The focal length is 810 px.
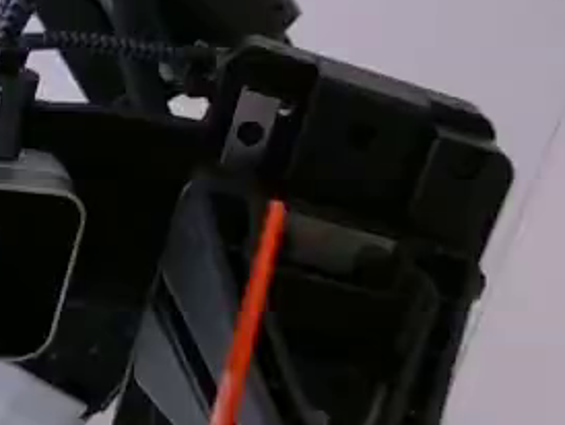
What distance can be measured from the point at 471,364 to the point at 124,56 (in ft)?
2.482

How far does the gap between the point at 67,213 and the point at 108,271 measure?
27mm

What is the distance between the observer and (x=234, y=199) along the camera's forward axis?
0.168 metres

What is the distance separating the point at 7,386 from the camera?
0.284 m

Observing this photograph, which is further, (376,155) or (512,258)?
(512,258)

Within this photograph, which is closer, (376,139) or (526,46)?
(376,139)

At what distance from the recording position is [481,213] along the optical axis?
17.7 centimetres

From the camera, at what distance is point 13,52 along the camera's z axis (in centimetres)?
16.7

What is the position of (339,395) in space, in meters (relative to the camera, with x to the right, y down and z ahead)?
(0.012, 0.037, 0.170)

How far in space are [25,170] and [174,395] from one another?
0.057m

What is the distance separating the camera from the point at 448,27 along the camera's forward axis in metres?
0.890

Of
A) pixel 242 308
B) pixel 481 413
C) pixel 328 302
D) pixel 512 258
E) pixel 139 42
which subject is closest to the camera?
pixel 242 308

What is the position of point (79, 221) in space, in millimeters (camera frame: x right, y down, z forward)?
(-43, 2, 178)

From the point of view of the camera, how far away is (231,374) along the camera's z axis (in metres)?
0.139

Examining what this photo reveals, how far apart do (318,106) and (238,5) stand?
0.245 ft

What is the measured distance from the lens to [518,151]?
91.4 cm

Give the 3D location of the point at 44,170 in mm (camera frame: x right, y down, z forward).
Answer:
(-51, -10, 179)

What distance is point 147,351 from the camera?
0.176 meters

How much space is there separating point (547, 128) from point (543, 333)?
10.05 inches

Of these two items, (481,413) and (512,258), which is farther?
(512,258)

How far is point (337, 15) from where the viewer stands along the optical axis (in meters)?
0.879

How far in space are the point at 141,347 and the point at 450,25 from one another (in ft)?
2.567

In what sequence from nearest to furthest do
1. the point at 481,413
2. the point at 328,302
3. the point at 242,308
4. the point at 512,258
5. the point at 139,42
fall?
1. the point at 242,308
2. the point at 328,302
3. the point at 139,42
4. the point at 481,413
5. the point at 512,258
